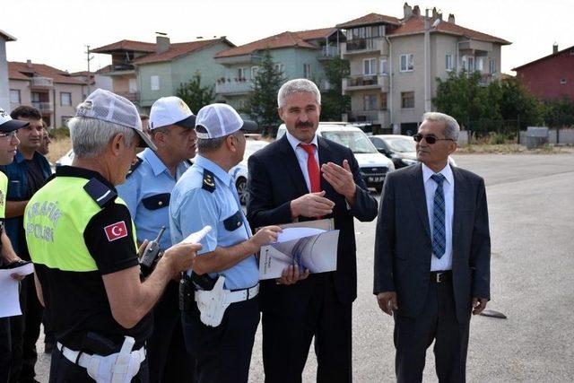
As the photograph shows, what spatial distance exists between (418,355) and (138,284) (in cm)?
211

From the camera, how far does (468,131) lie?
48562 millimetres

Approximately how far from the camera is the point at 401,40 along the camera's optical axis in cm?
5791

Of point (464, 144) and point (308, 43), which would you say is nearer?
point (464, 144)

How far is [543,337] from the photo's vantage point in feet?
18.3

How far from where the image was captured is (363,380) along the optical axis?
467 cm

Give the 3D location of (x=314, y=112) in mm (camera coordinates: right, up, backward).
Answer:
(168, 484, -3820)

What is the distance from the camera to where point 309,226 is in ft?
11.3

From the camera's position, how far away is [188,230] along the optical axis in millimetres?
3051

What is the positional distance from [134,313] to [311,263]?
4.34 feet

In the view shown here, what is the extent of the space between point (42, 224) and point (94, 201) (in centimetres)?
29

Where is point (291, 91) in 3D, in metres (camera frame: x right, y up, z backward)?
(0.02, 0.61, -3.81)

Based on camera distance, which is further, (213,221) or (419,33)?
(419,33)

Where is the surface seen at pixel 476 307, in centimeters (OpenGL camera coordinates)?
(119, -73, -392)

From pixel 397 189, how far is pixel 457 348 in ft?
3.45

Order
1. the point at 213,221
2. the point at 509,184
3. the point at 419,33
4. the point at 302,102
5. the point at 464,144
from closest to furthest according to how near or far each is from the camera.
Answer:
1. the point at 213,221
2. the point at 302,102
3. the point at 509,184
4. the point at 464,144
5. the point at 419,33

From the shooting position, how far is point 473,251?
393cm

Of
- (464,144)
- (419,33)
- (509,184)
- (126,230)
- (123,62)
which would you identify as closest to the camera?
(126,230)

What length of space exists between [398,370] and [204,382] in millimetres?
1370

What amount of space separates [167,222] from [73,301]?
1409mm

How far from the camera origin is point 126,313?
2.39 m

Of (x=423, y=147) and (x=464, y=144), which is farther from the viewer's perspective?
(x=464, y=144)

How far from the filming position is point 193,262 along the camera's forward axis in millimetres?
2850
